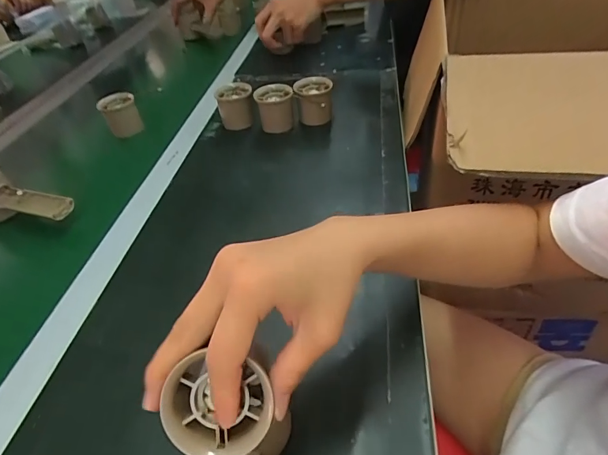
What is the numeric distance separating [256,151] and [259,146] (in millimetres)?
11

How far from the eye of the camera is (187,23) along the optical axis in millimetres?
945

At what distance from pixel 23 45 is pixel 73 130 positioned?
709mm

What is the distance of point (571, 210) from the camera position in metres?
0.292

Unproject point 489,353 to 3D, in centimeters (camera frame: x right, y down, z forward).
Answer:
(22.3, 15.1, 46.9)

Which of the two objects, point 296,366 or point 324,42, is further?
point 324,42

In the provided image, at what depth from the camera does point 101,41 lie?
1208 millimetres

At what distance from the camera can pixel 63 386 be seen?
1.023 ft

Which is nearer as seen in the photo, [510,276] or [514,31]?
[510,276]

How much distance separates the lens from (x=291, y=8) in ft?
2.533

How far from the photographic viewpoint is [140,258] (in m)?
0.397

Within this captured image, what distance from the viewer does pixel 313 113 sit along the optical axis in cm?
57.9

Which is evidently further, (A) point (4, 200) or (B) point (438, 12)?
(B) point (438, 12)

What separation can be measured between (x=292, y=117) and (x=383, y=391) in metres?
0.386

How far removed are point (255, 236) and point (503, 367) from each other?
335 mm

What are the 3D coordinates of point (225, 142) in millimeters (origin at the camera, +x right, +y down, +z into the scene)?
(-114, -124, 567)

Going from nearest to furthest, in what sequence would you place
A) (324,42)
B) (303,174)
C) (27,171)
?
1. (303,174)
2. (324,42)
3. (27,171)

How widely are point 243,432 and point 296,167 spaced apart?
0.399m

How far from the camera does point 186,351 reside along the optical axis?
20.0 cm

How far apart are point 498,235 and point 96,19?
4.337 feet

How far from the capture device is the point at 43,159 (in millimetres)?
1726

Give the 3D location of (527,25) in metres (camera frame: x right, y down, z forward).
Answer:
(0.377, -0.342, 0.659)

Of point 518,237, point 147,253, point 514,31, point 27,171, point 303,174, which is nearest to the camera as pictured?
point 518,237
